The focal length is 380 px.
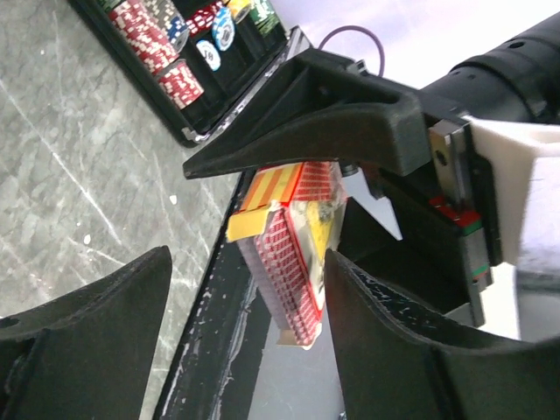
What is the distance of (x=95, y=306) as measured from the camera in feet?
0.28

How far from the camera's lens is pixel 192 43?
440mm

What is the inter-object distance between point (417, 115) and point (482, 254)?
6.5 centimetres

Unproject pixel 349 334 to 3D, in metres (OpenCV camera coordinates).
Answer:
(0.019, 0.035, 0.107)

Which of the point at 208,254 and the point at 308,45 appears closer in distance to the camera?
the point at 208,254

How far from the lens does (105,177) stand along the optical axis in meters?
0.35

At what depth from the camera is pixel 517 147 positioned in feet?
0.34

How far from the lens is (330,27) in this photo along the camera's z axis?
0.69 meters

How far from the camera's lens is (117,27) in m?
0.36

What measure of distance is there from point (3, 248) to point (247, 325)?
0.28m

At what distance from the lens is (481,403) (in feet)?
0.16

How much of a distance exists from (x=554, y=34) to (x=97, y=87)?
0.36 metres

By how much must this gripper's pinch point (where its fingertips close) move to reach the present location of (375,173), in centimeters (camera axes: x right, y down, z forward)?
(5.7, -3.5, 2.6)

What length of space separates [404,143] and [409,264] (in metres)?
0.08

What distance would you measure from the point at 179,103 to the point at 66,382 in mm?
365

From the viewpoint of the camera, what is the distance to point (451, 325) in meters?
0.08

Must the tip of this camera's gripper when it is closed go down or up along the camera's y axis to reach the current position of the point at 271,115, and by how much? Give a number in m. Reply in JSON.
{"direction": "up", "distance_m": 0.060}

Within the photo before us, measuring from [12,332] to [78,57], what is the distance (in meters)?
0.36

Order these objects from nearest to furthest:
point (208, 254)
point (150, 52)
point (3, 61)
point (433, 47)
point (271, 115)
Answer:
point (271, 115) → point (3, 61) → point (150, 52) → point (208, 254) → point (433, 47)

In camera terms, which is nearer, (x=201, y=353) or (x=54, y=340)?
(x=54, y=340)

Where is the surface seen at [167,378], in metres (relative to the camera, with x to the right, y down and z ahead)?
(-0.113, 0.168, 0.370)

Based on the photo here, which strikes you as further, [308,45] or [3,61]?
[308,45]

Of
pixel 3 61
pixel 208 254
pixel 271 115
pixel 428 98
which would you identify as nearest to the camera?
pixel 428 98

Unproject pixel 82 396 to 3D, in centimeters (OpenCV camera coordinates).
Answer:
(-4.1, 3.9, 7.5)

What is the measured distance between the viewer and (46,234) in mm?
302

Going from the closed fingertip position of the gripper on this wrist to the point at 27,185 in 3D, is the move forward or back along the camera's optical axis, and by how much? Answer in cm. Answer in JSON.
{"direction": "forward", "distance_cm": 14.9}

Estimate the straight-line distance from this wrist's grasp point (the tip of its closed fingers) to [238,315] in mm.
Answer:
329
